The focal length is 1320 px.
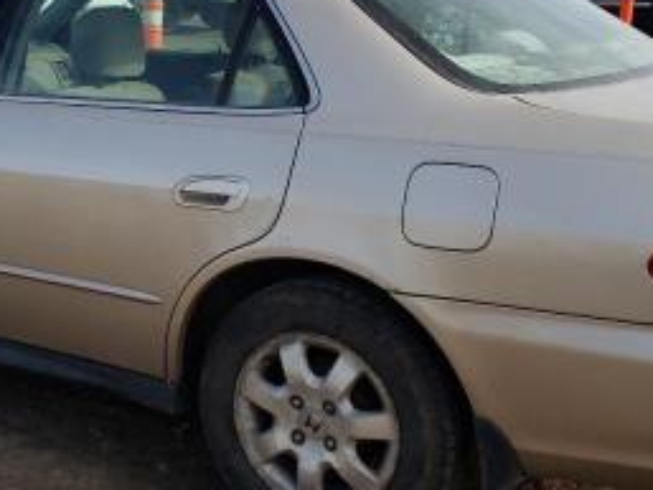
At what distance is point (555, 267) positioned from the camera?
2.96m

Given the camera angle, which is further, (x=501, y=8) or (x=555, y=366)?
(x=501, y=8)

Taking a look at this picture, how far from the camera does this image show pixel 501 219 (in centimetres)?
300

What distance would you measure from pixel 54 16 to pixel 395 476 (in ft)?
5.41

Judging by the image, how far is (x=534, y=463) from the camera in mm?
3153

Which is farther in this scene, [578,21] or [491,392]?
[578,21]

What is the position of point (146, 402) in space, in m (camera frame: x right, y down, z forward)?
(-0.50, 0.44, 3.66)

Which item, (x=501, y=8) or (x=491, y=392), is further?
(x=501, y=8)

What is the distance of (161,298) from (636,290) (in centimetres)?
121

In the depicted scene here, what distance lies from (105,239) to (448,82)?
1.00 meters

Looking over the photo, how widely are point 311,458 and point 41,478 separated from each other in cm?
89

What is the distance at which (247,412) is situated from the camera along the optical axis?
3437 mm

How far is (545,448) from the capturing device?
10.2 feet

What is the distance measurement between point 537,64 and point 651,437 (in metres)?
1.03

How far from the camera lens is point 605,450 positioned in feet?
10.0

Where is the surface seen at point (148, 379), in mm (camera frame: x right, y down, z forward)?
(-489, 370, 3614)

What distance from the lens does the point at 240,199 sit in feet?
10.8

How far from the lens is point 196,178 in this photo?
11.0 ft

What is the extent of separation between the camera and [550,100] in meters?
3.20

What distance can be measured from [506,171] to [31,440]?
1.84 metres

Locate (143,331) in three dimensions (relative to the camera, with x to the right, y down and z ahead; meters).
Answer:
(-0.49, 0.23, 3.52)
